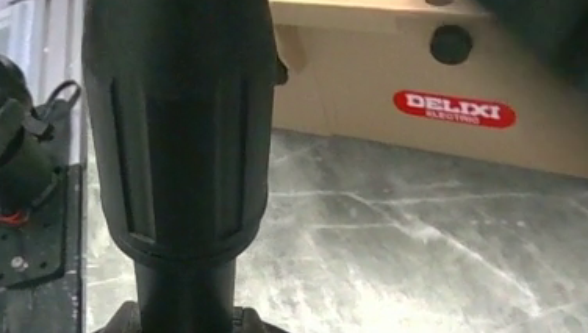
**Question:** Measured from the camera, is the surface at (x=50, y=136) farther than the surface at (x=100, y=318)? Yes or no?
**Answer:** yes

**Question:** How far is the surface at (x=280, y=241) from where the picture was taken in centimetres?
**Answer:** approx. 50.8 cm

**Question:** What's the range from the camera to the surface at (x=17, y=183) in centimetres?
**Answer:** approx. 54.5 cm

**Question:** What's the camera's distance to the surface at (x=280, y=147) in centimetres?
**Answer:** approx. 56.3 cm

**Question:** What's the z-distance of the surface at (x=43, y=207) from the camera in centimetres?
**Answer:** approx. 57.1 cm

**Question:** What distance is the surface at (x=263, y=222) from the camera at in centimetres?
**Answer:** approx. 52.2 cm

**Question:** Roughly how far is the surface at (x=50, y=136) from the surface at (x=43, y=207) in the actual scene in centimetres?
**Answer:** approx. 8.6 cm

